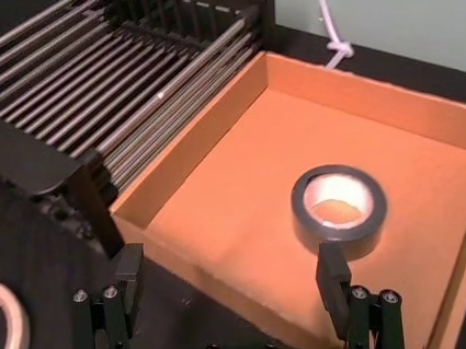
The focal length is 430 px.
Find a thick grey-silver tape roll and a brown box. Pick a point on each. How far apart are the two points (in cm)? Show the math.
Thick grey-silver tape roll: at (347, 184), depth: about 29.2 cm
Brown box: at (207, 208), depth: about 31.5 cm
Offset across the image: about 9.7 cm
Depth offset = 31.5 - 29.2 = 2.3 cm
Straight-line distance = sqrt(offset across the image^2 + depth offset^2) = sqrt(9.7^2 + 2.3^2) = 10.0 cm
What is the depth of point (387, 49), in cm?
43.8
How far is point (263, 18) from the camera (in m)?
0.370
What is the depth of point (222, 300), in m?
0.259
